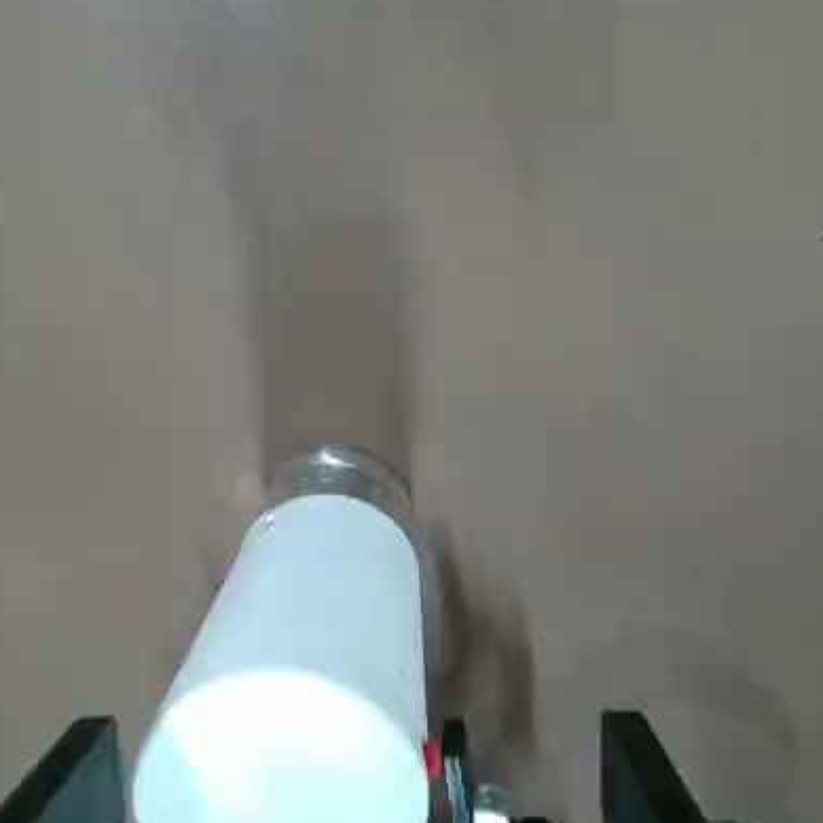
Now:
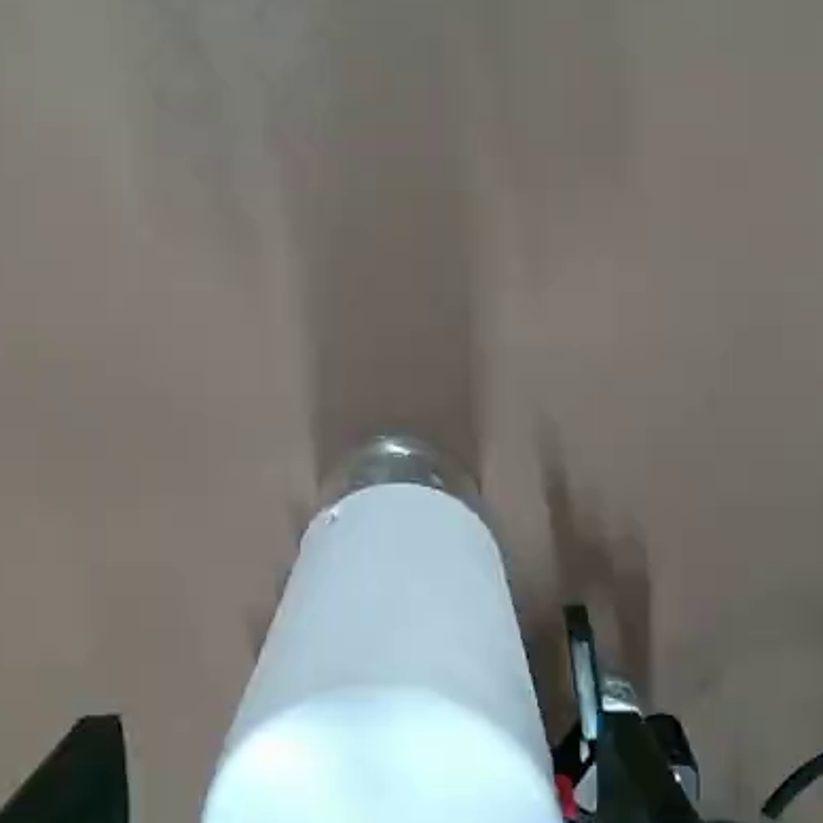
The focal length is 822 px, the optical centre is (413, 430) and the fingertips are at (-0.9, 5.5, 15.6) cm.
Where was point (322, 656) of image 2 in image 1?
[245, 643]
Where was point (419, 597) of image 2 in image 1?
[331, 599]
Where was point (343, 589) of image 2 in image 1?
[268, 590]
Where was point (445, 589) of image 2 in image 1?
[355, 592]
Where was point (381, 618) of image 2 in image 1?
[297, 615]
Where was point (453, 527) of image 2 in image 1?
[374, 537]
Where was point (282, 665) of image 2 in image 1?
[216, 643]
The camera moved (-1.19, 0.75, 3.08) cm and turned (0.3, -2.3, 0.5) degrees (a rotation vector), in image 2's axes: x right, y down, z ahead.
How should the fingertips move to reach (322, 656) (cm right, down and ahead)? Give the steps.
Same point in image 1: (245, 643)
Lens distortion: small
Corrected for the turn = (245, 643) rotated by (-0.3, 2.3, -0.5) degrees = (281, 647)
Parallax in x = 281 - 322 = -41 px
Pixels from centre = 281 - 413 = -132 px
Depth = (focal length × move right - pixels from centre × move ahead) / parallax = (822 × (-1.19) - (-132) × 3.08) / (-41) = (-978.18 - (-406.56)) / (-41) = -571.62 / (-41) = 13.9 cm
Right of the camera = (x - centre x) × depth / focal length = (322 - 413) × 13.9 / 822 = -1.5 cm
Down from the camera = (y - centre y) × depth / focal length = (656 - 430) × 13.9 / 822 = 3.8 cm
Offset = (right, down, depth) - fingertips = (-1.5, 3.8, 13.9) - (-0.9, 5.5, 15.6) = (-0.6, -1.7, -1.7) cm
Would the fingertips close on that exact spot? no
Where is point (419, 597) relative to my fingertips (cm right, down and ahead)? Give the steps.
Same point in image 1: (331, 599)
Lens distortion: small
Corrected for the turn = (331, 599) rotated by (-0.3, 2.3, -0.5) degrees = (366, 604)
Parallax in x = 366 - 419 = -53 px
Pixels from centre = 366 - 413 = -47 px
Depth = (focal length × move right - pixels from centre × move ahead) / parallax = (822 × (-1.19) - (-47) × 3.08) / (-53) = (-978.18 - (-144.76)) / (-53) = -833.42 / (-53) = 15.7 cm
Right of the camera = (x - centre x) × depth / focal length = (419 - 413) × 15.7 / 822 = 0.1 cm
Down from the camera = (y - centre y) × depth / focal length = (597 - 430) × 15.7 / 822 = 3.2 cm
Offset = (right, down, depth) - fingertips = (0.1, 3.2, 15.7) - (-0.9, 5.5, 15.6) = (1.0, -2.3, 0.1) cm
Would the fingertips close on that exact spot? no
